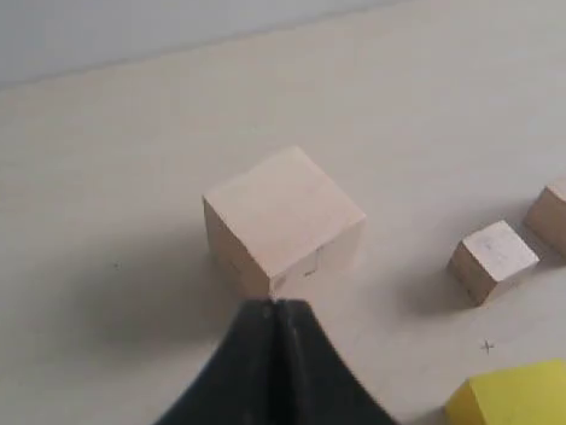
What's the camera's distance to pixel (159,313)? Looks like 43.6cm.
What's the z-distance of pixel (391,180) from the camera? Roughly 51.2cm.
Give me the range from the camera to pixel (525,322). It's about 44.0cm away.
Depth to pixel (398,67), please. The depth is 59.7cm.
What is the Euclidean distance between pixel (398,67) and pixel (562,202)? Approximately 22.6cm.
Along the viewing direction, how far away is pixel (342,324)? The depth is 43.5cm.
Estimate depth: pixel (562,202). Estimated at 44.2cm.
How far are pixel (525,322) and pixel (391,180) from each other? I'd say 15.3cm.
